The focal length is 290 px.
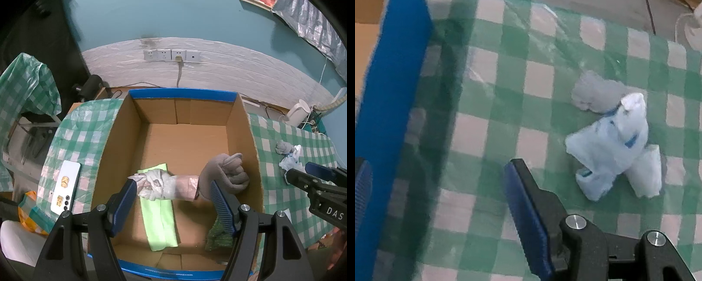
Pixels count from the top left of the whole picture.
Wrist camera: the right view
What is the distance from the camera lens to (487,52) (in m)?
0.276

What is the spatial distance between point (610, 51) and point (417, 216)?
0.847 feet

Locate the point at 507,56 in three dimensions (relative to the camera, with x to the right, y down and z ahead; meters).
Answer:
(-0.020, -0.084, 0.282)

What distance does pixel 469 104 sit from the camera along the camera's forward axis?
0.261 metres

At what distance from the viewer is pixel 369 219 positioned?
0.196 meters

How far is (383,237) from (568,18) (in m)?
0.287

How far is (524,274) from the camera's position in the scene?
0.254m

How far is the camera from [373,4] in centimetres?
23.9

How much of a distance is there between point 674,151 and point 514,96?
203mm

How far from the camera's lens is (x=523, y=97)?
0.281 meters

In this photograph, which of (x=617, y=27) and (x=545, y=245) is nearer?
(x=545, y=245)

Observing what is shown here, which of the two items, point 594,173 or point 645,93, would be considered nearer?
point 594,173

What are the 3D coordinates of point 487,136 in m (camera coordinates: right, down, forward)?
(-0.037, -0.003, 0.262)

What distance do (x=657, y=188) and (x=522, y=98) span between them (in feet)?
0.543

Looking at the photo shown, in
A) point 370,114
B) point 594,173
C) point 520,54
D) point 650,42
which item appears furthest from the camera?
point 650,42

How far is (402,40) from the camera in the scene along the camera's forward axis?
0.199 meters

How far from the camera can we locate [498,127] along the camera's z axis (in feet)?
0.879
